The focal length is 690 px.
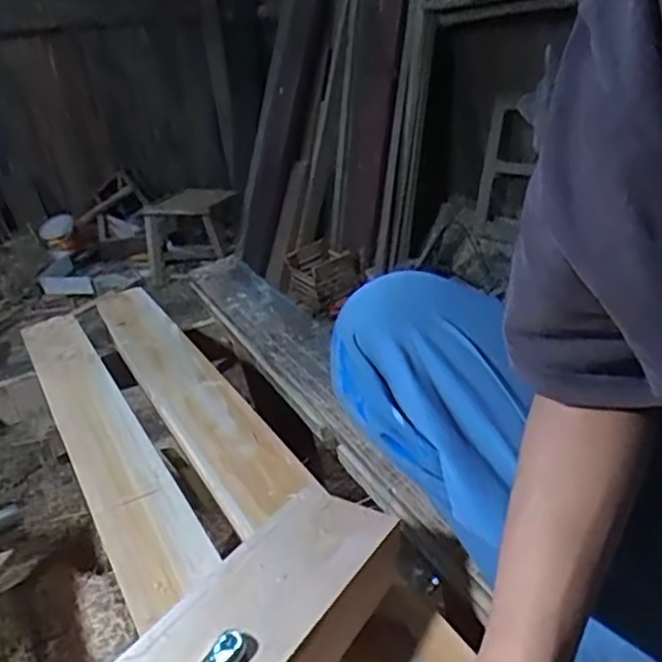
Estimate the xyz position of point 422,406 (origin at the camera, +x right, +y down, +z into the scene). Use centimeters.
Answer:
(6.1, 5.0, 45.4)

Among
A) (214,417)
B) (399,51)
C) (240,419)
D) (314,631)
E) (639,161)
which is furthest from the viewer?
(399,51)

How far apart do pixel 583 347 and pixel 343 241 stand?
2.113 m

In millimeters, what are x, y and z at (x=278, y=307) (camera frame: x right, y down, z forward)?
(-105, -46, 1370)

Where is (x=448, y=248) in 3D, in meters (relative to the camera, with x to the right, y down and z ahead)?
(0.426, -0.299, 2.500)

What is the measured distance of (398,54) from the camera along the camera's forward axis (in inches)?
83.00

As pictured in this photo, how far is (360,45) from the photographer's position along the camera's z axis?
215.8 centimetres

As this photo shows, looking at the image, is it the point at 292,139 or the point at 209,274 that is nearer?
the point at 209,274

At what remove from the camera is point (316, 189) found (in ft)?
8.051

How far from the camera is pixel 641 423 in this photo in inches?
15.29

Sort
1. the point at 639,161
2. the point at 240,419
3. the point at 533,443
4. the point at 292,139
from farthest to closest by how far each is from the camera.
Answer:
the point at 292,139 → the point at 240,419 → the point at 533,443 → the point at 639,161

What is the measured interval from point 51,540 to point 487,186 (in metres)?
1.695

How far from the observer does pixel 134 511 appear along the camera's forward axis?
35.11 inches

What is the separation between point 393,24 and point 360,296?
72.40 inches

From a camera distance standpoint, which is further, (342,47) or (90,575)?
(342,47)

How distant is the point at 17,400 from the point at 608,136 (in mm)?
1379

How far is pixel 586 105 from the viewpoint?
0.922 ft

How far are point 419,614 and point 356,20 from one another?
1873 mm

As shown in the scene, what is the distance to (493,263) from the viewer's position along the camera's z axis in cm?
235.5

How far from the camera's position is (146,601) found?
760mm

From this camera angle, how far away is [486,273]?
239.2cm

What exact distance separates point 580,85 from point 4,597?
1.581 metres

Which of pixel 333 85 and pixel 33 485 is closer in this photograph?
pixel 33 485
